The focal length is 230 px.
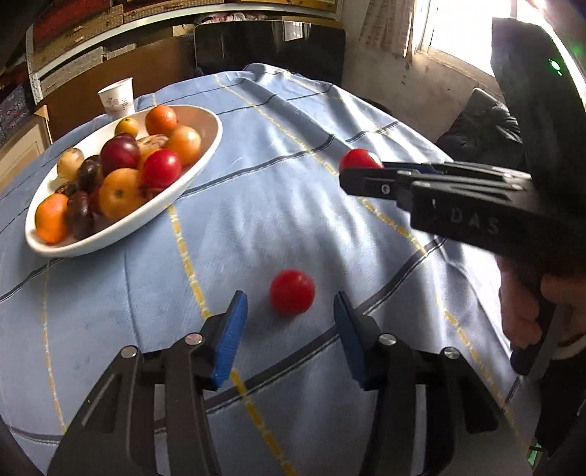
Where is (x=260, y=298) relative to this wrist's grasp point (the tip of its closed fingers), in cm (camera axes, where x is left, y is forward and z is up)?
(1.8, 0.8, -0.1)

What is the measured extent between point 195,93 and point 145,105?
11.3 cm

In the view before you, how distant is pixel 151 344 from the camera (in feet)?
0.361

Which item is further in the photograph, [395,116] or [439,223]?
[395,116]

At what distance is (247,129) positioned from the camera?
267 mm

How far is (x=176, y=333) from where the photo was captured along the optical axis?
0.386ft

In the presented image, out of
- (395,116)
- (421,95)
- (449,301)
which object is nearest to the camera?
(449,301)

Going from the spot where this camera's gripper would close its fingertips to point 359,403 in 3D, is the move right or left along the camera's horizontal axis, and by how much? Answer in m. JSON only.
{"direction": "right", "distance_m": 0.039}

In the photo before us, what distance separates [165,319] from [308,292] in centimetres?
9.1

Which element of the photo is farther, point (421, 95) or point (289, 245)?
point (421, 95)

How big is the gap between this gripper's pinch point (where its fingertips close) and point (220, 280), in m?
0.048

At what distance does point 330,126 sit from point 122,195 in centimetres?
27.3

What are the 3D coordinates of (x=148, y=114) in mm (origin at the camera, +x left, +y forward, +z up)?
(171, 200, 153)

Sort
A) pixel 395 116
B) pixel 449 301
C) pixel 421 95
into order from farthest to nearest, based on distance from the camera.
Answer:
pixel 395 116 → pixel 421 95 → pixel 449 301

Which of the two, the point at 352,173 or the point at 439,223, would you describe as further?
the point at 352,173

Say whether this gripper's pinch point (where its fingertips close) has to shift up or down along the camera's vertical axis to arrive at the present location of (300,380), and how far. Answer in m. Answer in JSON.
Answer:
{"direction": "down", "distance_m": 0.043}

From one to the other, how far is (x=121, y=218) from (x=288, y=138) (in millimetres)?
205

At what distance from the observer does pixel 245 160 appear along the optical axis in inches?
8.75

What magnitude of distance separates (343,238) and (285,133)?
0.172 meters

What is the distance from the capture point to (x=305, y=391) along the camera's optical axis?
0.105 meters

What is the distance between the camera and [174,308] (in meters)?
0.127

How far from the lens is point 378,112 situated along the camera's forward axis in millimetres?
311

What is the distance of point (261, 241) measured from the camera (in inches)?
6.44

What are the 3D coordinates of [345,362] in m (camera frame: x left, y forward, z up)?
(-0.033, 0.116, -0.071)

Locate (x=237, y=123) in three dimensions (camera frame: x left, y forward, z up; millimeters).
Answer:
(72, 275, 162)

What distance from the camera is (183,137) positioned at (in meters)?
0.173

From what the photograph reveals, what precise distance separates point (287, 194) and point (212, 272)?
95mm
